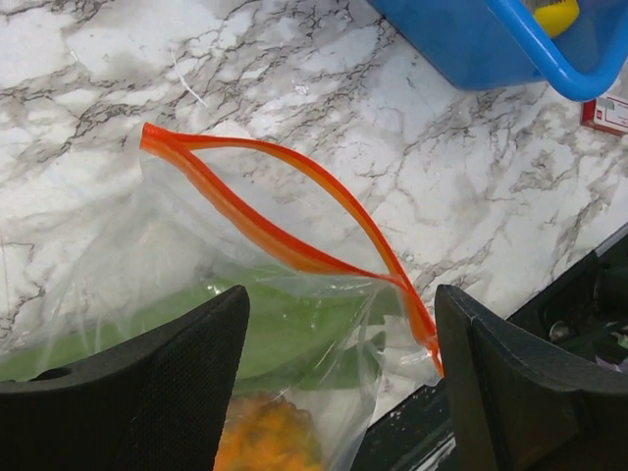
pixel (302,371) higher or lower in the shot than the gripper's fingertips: lower
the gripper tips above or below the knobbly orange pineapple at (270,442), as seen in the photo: above
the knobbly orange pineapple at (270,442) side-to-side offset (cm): 4.7 left
